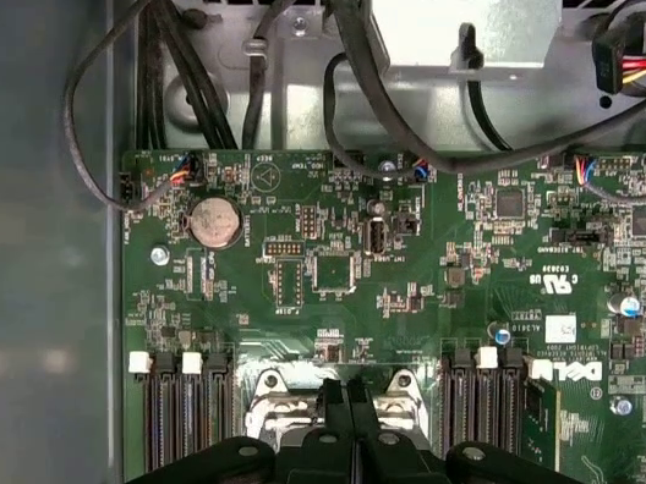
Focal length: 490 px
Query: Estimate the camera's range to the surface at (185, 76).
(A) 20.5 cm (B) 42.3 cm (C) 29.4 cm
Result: (A) 20.5 cm
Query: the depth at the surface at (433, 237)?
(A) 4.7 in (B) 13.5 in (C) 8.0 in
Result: (C) 8.0 in
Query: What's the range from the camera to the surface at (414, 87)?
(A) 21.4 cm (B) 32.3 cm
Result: (A) 21.4 cm
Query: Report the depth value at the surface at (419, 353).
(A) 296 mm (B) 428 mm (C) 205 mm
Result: (C) 205 mm
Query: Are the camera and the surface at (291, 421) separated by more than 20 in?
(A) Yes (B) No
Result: (B) No
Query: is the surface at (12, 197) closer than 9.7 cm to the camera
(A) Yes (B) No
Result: (B) No
